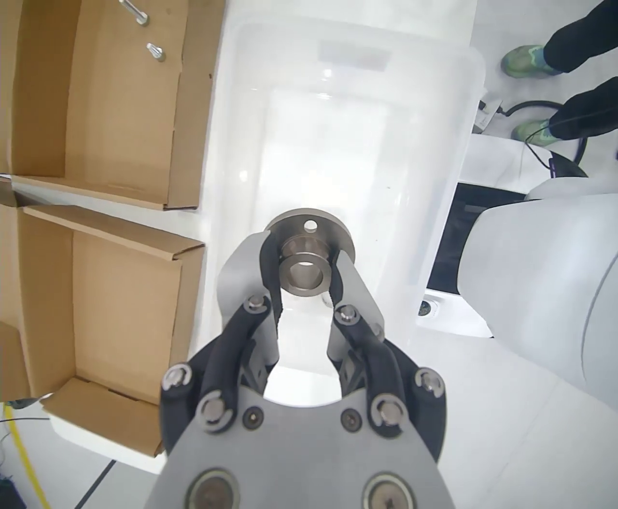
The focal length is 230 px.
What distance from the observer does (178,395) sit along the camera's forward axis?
6.7cm

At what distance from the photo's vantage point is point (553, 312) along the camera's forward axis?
0.653ft

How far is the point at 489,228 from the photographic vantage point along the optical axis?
302mm

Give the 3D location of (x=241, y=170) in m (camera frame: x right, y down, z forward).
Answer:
(-0.074, -0.107, 0.282)

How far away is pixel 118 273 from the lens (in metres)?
0.33

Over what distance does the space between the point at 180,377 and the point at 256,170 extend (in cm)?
25.5

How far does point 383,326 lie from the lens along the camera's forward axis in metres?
0.09

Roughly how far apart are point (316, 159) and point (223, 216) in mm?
135

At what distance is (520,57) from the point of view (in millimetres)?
719

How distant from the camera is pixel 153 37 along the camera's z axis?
0.827 ft

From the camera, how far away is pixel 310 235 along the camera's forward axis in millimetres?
124

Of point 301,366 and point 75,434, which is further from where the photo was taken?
point 75,434

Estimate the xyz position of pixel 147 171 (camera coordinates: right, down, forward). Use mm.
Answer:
(-198, -111, 289)

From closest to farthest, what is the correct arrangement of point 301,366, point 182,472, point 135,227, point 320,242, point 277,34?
point 182,472 → point 320,242 → point 277,34 → point 135,227 → point 301,366

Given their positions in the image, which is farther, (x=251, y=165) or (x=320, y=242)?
(x=251, y=165)

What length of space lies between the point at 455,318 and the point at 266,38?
2.584ft

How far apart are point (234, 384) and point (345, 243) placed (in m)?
0.09
